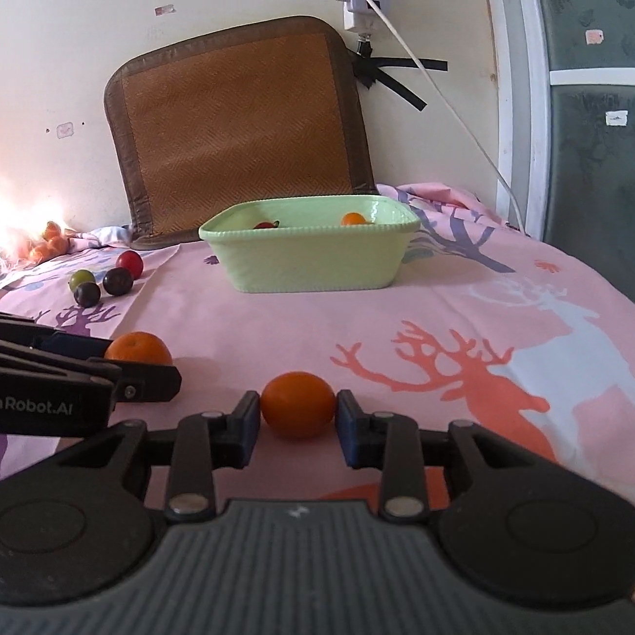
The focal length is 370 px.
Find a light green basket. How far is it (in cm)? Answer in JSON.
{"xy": [308, 254], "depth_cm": 25.7}
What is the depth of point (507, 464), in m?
0.066
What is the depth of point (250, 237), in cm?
24.7
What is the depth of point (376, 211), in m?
0.374
